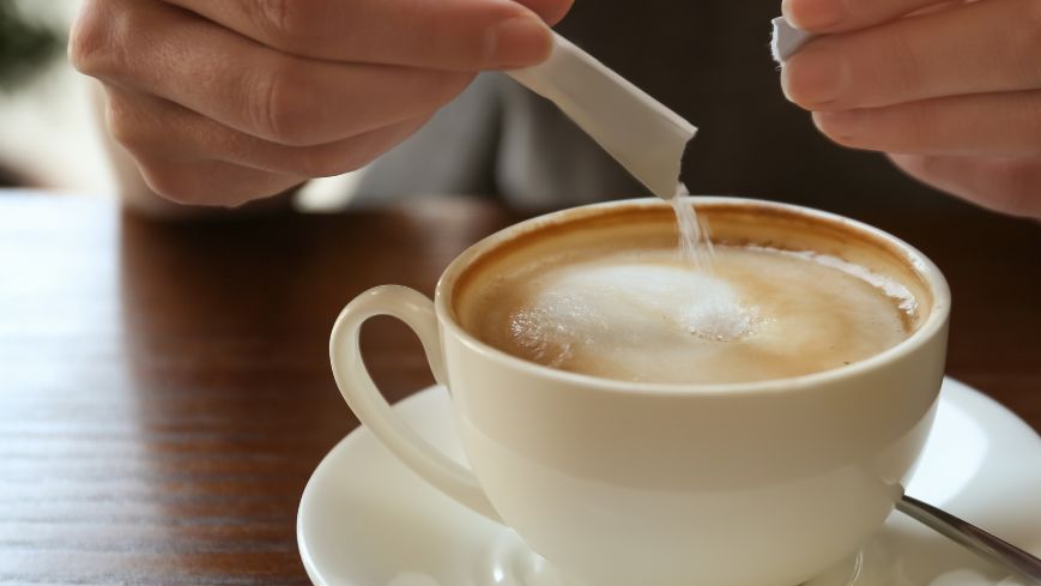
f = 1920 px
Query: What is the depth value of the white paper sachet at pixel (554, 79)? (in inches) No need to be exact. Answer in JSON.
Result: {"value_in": 15}
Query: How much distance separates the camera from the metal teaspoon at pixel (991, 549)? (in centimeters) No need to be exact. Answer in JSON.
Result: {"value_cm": 38}
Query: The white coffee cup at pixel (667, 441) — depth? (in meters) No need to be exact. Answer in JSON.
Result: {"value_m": 0.35}
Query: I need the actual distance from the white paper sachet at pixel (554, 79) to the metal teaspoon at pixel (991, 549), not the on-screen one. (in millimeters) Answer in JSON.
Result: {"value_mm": 128}
